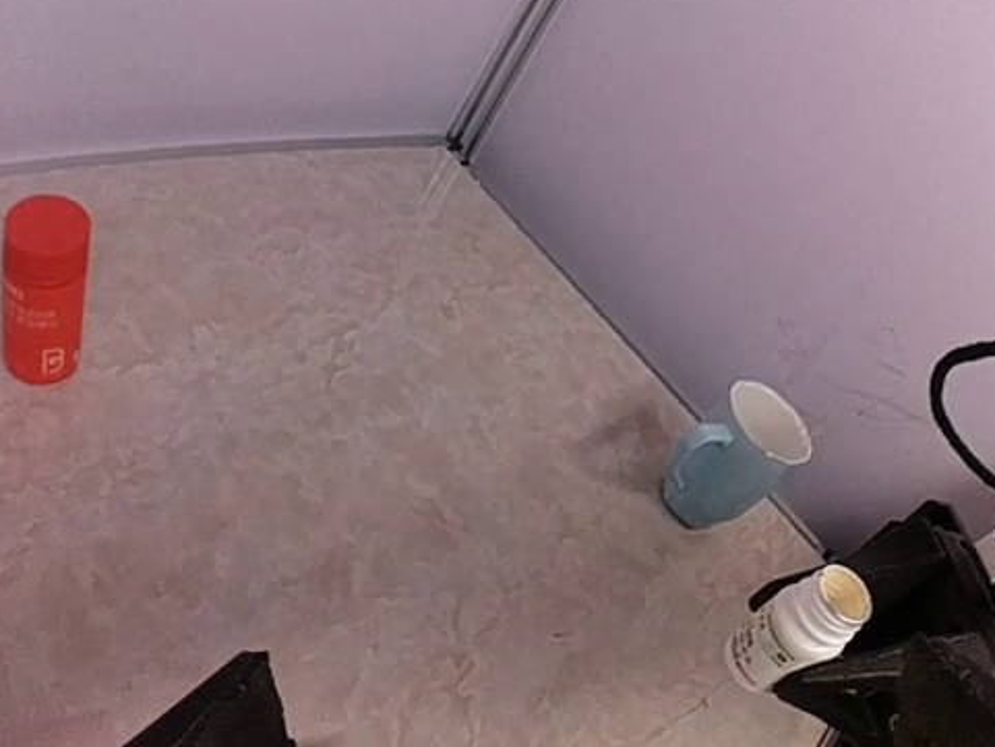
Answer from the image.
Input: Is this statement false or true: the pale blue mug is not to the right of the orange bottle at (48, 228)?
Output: false
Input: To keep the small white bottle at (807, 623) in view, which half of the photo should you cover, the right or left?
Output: left
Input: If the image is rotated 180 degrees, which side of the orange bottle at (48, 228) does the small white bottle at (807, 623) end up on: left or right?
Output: left
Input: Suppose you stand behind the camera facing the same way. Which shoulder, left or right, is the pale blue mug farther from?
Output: left
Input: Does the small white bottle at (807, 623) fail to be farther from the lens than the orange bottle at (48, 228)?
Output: yes
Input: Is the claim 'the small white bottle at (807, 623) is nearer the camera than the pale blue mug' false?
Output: no
